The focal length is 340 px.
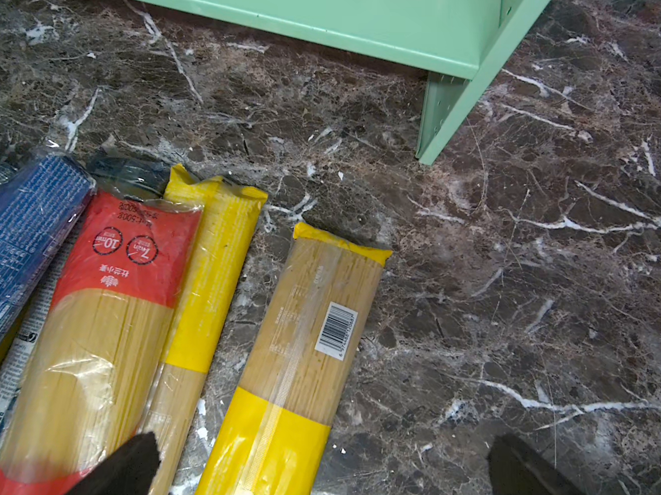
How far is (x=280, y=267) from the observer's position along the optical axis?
30.6 cm

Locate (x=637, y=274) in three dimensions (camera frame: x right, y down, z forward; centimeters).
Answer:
(30.3, 2.6, 33.9)

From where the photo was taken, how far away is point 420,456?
10.80 inches

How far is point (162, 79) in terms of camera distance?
35.3cm

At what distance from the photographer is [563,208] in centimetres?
35.3

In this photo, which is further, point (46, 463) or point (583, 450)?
point (583, 450)

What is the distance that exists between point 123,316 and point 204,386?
0.288 feet

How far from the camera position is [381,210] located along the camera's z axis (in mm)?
334

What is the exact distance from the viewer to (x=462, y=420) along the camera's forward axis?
11.25 inches

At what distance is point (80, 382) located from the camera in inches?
8.28

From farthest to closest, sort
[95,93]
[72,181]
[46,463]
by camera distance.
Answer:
[95,93] → [72,181] → [46,463]

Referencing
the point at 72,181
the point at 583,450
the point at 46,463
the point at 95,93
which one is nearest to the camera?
the point at 46,463

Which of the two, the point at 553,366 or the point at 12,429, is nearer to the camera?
the point at 12,429

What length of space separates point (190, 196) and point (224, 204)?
2.9cm

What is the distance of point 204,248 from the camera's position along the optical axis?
0.899 ft

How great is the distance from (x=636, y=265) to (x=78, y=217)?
506 millimetres

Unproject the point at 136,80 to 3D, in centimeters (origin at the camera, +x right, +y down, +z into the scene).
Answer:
(-20.3, -16.3, 35.0)

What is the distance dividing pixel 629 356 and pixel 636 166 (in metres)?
0.194

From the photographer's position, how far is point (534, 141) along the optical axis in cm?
37.2

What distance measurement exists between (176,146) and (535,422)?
1.343ft

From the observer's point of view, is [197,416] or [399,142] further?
[399,142]

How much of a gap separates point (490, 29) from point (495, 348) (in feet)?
0.787

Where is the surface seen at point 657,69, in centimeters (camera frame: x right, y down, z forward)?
(38.6, -19.7, 41.7)
